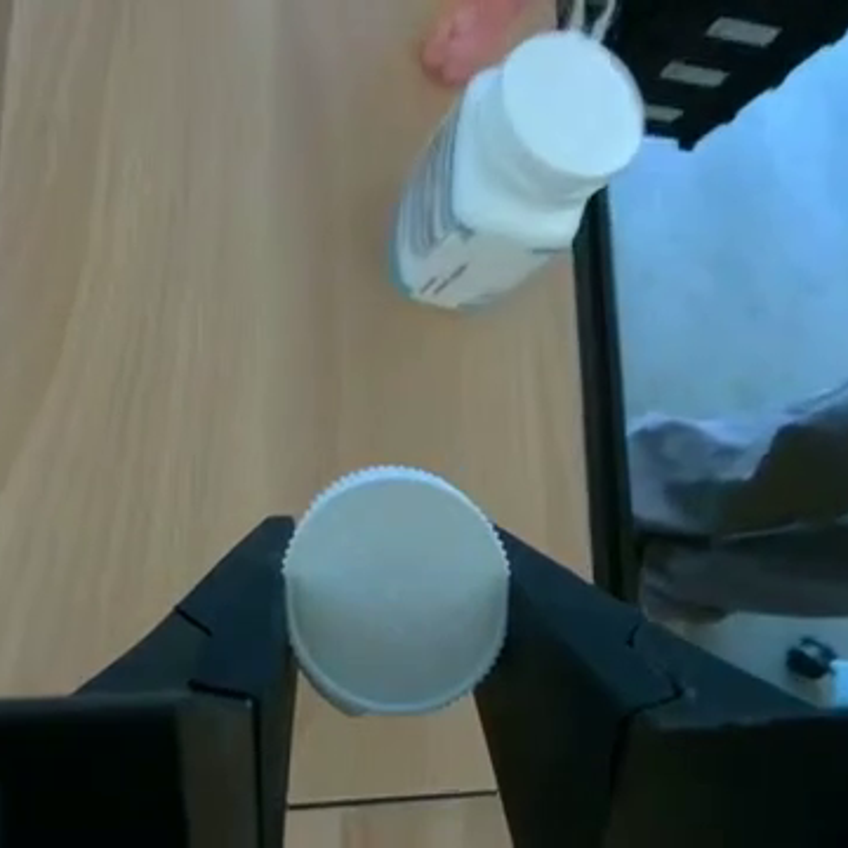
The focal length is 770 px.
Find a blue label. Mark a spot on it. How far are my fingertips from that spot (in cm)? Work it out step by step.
Where the fingertips would meet: at (385, 562), depth: about 11.0 cm
Blue label: at (434, 199), depth: about 22.7 cm
Forward = object depth - fingertip depth = 22.7 - 11.0 = 11.7 cm
Right of the fingertips: about 2.6 cm
Down from the fingertips: about -8.8 cm
Distance = sqrt(forward^2 + right^2 + down^2) = sqrt(11.7^2 + 2.6^2 + (-8.8)^2) = 14.9 cm
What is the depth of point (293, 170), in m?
0.265
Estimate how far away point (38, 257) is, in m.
0.239
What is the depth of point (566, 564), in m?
0.266
